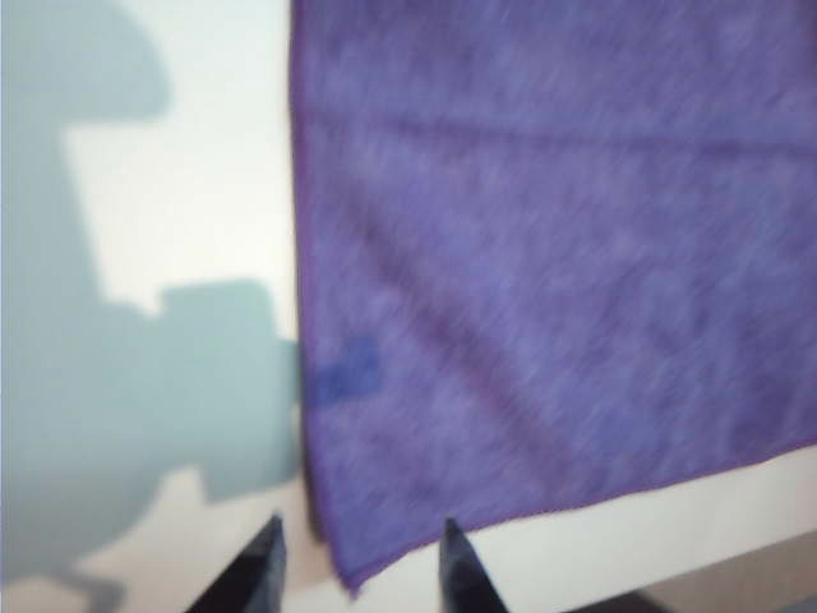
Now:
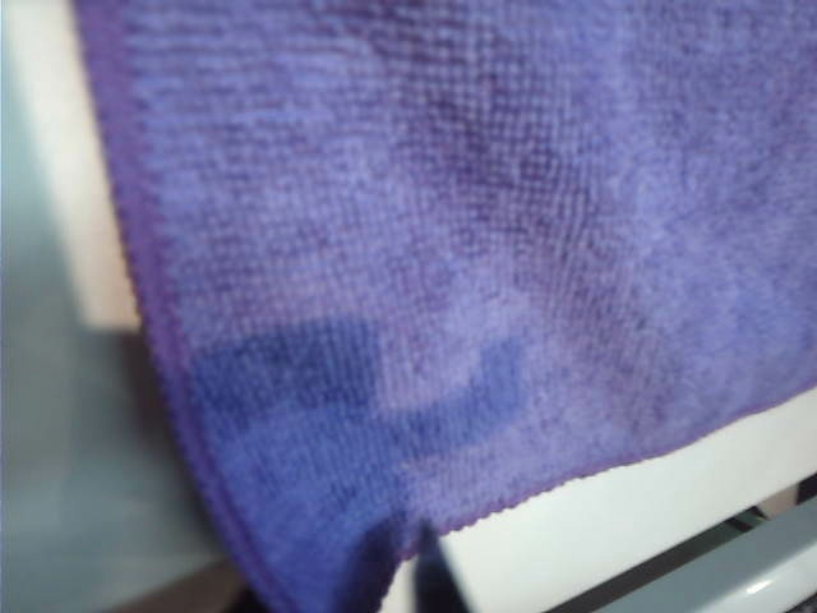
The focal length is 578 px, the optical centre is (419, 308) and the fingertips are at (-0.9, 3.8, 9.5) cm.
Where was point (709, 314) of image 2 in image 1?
[580, 415]
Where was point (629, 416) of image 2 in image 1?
[543, 477]
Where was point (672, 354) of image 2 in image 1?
[556, 438]
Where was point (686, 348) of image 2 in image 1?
[564, 434]
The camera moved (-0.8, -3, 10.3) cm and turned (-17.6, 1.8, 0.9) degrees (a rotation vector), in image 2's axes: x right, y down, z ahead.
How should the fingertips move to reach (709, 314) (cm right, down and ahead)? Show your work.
Match in image 1: (580, 415)
Lens distortion: small
With the camera's turn undone = (580, 415) rotated by (17.6, -1.8, -0.9) degrees = (559, 233)
Parallax in x = 559 - 709 = -150 px
Pixels from centre = 559 - 419 = 140 px
Depth = (focal length * move right - pixels from centre * move ahead) / parallax = (578 * (-0.8) - 140 * 10.3) / (-150) = (-462.4 - 1442) / (-150) = -1904.4 / (-150) = 12.7 cm
Right of the camera = (x - centre x) * depth / focal length = (709 - 419) * 12.7 / 578 = 6.4 cm
Down from the camera = (y - centre y) * depth / focal length = (314 - 308) * 12.7 / 578 = 0.1 cm
From the fingertips = (right, down, depth) - fingertips = (6.4, 0.1, 12.7) - (-0.9, 3.8, 9.5) = (7.3, -3.7, 3.2) cm
Between the fingers? no
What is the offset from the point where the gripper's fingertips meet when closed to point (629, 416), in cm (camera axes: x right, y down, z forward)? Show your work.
Match in image 1: (543, 477)
Lens distortion: small
With the camera's turn undone = (543, 477) rotated by (17.6, -1.8, -0.9) degrees = (521, 293)
Parallax in y = 293 - 416 = -123 px
Pixels from centre = 293 - 308 = -15 px
Depth = (focal length * move down - pixels from centre * move ahead) / parallax = (578 * (-3) - (-15) * 10.3) / (-123) = (-1734 - (-154.5)) / (-123) = -1579.5 / (-123) = 12.8 cm
Right of the camera = (x - centre x) * depth / focal length = (629 - 419) * 12.8 / 578 = 4.7 cm
Down from the camera = (y - centre y) * depth / focal length = (416 - 308) * 12.8 / 578 = 2.4 cm
From the fingertips = (right, down, depth) - fingertips = (4.7, 2.4, 12.8) - (-0.9, 3.8, 9.5) = (5.6, -1.4, 3.3) cm
Between the fingers? no
